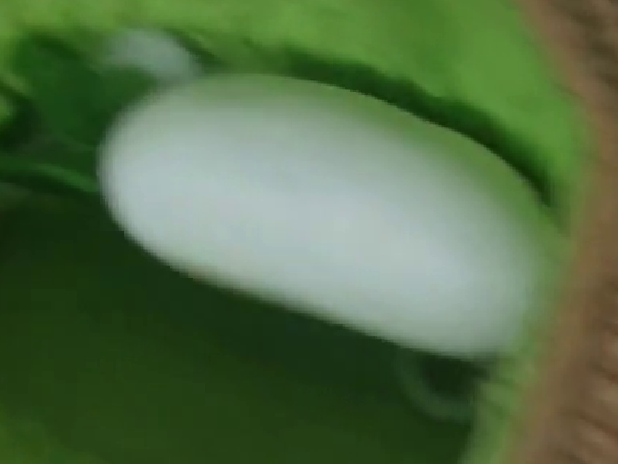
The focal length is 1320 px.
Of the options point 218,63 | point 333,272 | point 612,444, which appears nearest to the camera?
point 612,444

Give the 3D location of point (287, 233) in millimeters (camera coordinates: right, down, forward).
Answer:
(-5, 0, 301)

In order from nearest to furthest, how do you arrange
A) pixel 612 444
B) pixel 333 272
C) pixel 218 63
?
pixel 612 444
pixel 333 272
pixel 218 63

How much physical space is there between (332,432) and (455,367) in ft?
0.118

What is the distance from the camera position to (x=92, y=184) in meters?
0.388

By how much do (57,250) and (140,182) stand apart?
77mm

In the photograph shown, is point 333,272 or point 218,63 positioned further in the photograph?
point 218,63

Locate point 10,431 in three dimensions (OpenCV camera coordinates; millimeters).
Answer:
(-72, 48, 334)

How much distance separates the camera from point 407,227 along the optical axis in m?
0.288

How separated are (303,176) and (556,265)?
0.083m

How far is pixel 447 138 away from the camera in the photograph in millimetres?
297

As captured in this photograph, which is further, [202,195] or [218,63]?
[218,63]

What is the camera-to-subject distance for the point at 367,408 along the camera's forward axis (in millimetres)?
347

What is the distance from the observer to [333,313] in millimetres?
308

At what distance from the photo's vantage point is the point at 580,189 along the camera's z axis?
23.1 cm

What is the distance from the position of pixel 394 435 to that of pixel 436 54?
0.105 metres

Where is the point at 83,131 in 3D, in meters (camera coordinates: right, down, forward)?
(-0.064, -0.029, 0.384)

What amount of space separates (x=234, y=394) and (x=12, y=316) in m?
0.070

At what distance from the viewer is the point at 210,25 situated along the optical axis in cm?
34.3

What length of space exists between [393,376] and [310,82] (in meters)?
0.083

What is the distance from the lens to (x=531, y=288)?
0.945 feet

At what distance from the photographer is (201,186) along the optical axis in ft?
1.025

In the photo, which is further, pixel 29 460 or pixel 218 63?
pixel 218 63
